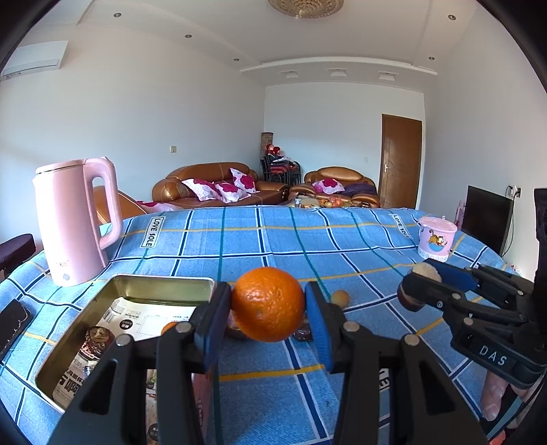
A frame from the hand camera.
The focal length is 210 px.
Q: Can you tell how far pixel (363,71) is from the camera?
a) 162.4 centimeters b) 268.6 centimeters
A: b
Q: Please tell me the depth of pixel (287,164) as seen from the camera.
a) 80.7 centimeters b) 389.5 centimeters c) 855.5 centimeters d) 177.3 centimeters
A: b
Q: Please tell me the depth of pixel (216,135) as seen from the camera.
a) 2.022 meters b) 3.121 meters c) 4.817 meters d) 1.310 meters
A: b
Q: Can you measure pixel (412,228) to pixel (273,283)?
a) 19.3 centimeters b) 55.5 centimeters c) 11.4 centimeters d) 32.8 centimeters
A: b
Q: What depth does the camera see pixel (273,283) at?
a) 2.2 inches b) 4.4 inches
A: b
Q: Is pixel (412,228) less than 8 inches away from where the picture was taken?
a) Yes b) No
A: b
